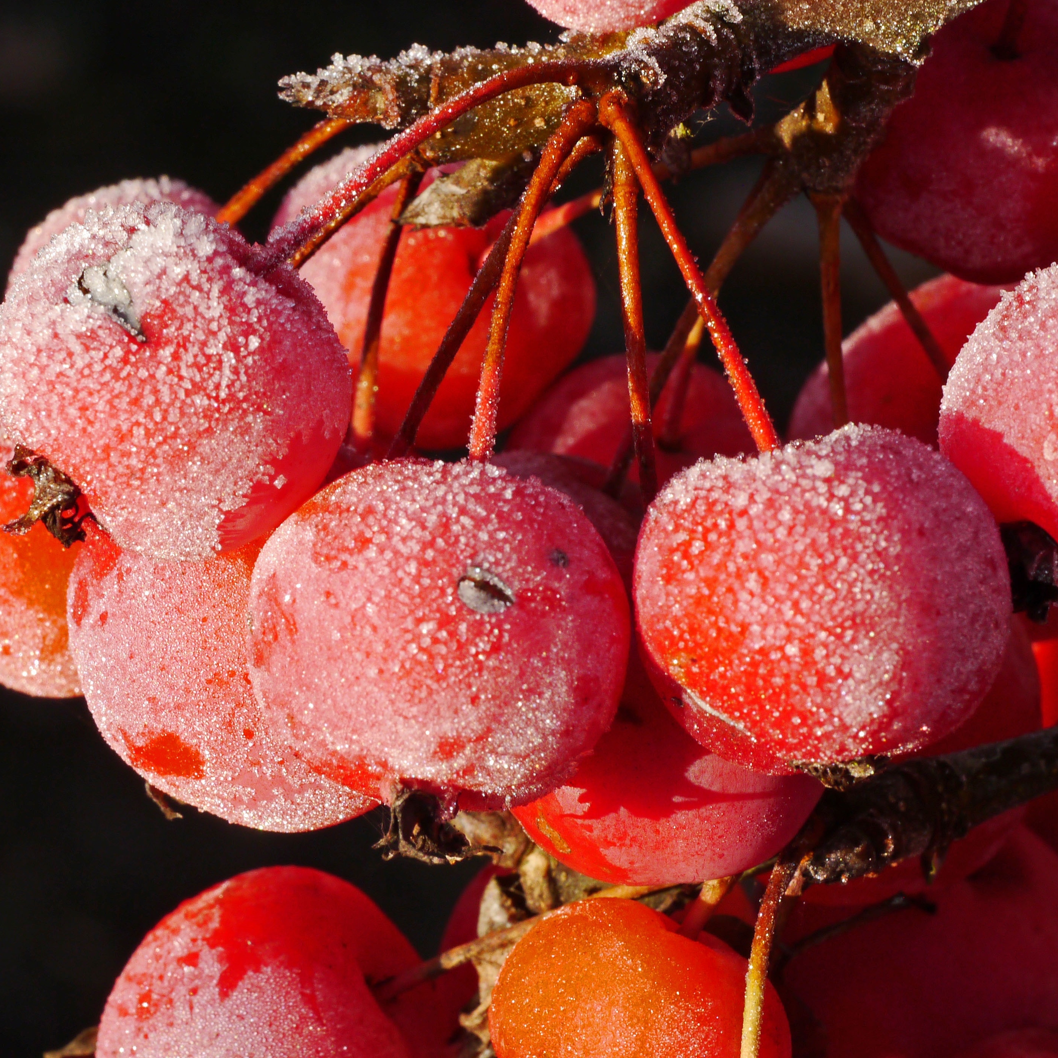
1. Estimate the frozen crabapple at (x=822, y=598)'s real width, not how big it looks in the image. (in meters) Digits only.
0.021
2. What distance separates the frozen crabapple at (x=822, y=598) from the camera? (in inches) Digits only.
5.2
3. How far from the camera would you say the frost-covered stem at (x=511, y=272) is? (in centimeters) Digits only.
14.5
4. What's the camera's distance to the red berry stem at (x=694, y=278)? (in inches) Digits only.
5.6
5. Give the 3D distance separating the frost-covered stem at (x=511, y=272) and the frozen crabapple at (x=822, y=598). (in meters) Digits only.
0.028
